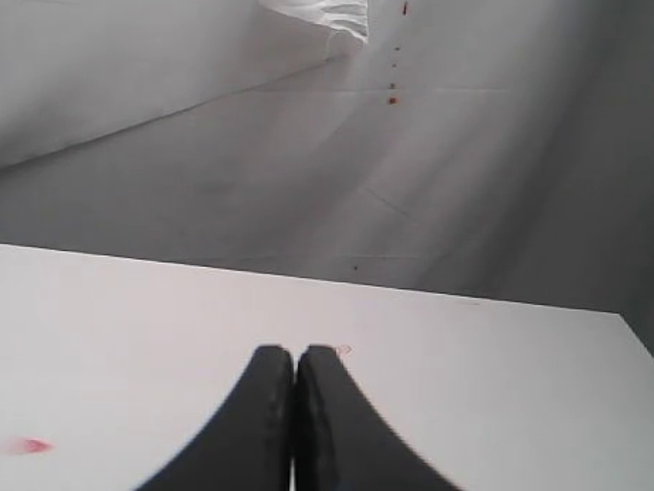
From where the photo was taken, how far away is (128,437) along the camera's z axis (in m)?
0.447

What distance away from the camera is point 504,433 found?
50.5cm

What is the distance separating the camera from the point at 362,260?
979mm

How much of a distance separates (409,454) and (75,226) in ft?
3.062

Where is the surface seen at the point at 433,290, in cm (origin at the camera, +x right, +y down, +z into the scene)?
(14.9, 6.3, 99.7)

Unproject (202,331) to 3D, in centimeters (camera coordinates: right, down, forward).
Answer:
(-10.4, 7.2, 57.8)

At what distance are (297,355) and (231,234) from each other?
45.8 cm

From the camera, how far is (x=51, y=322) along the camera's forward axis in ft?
1.841

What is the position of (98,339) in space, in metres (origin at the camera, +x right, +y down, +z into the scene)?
(-0.181, 0.075, 0.546)

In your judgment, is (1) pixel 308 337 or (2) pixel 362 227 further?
(2) pixel 362 227

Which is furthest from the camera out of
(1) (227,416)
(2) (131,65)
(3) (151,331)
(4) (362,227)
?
(4) (362,227)

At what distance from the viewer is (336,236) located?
96.3 centimetres

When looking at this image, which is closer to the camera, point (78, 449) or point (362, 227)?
point (78, 449)

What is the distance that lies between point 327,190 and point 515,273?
0.287 meters

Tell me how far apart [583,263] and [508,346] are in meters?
0.409

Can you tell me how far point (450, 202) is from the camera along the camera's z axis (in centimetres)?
94.2

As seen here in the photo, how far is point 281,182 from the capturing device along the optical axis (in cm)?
92.9

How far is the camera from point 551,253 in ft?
3.191

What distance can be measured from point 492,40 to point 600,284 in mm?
372

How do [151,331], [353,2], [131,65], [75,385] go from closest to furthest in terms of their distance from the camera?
1. [75,385]
2. [151,331]
3. [353,2]
4. [131,65]

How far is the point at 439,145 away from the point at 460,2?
174 mm

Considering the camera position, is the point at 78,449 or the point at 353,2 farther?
the point at 353,2

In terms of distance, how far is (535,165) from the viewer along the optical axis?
92.2 cm
